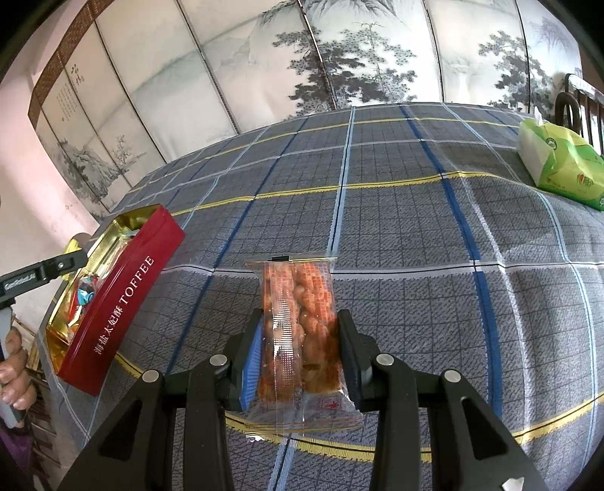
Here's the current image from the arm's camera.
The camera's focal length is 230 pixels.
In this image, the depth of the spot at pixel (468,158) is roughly 20.6 centimeters.
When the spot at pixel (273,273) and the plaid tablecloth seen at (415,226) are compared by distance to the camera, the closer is the spot at pixel (273,273).
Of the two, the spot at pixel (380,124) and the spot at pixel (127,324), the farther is the spot at pixel (380,124).
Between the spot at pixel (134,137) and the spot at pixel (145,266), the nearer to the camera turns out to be the spot at pixel (145,266).
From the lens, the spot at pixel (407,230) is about 16.4 centimeters away.
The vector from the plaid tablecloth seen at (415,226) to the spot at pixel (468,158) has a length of 15.0 centimeters.
